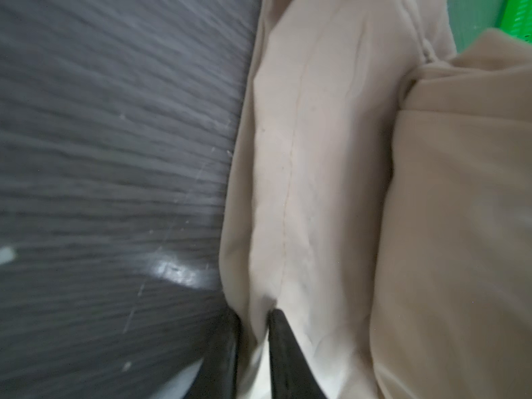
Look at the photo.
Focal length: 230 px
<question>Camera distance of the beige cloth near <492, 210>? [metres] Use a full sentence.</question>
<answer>The range from the camera to the beige cloth near <492, 210> is 0.084 m.</answer>
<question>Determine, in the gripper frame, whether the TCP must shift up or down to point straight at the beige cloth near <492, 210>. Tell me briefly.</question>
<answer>It's up in the gripper's frame.</answer>
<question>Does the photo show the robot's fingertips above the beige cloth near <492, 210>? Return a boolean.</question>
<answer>False.</answer>
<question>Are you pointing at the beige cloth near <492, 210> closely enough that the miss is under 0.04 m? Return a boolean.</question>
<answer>False</answer>
